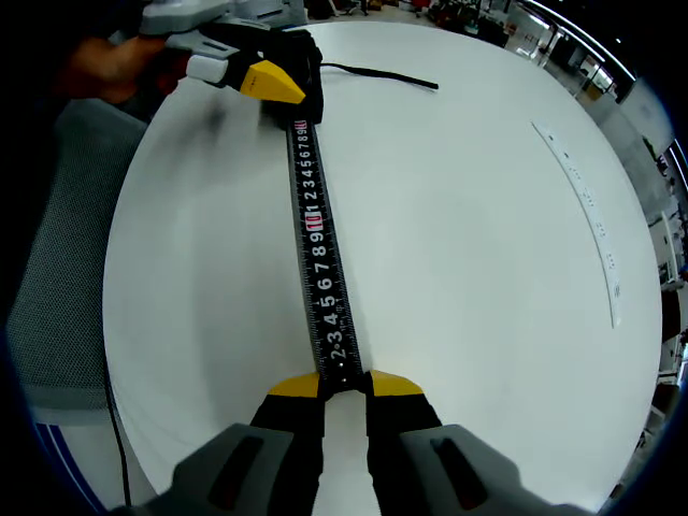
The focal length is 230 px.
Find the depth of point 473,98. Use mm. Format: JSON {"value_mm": 199}
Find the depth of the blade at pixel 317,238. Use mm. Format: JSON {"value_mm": 133}
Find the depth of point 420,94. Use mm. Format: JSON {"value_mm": 194}
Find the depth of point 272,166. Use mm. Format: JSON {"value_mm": 165}
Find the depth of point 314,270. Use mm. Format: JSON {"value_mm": 127}
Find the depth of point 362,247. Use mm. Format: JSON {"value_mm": 146}
